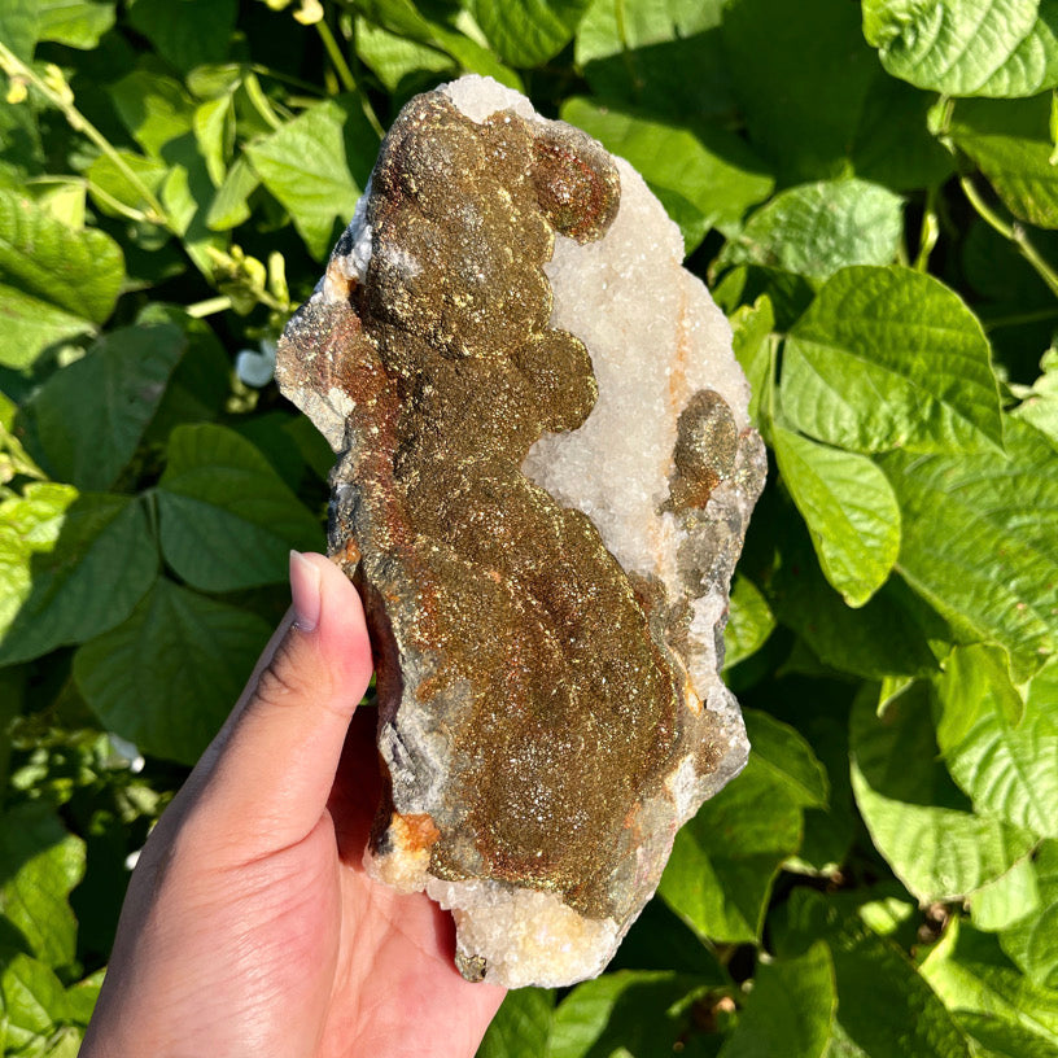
**Question:** Can you see whether the green leaf located at (744, 836) or the rainbow pyrite specimen located at (530, 524) is farther from the camera?
**Answer:** The green leaf

**Question:** Planning a pinch grasp on the rainbow pyrite specimen located at (530, 524): how wide is it, in millimeters?
**Answer:** 87 millimeters

**Question:** What would the rainbow pyrite specimen located at (530, 524) measure tip to tip, in millimeters?
**Answer:** 185 millimeters

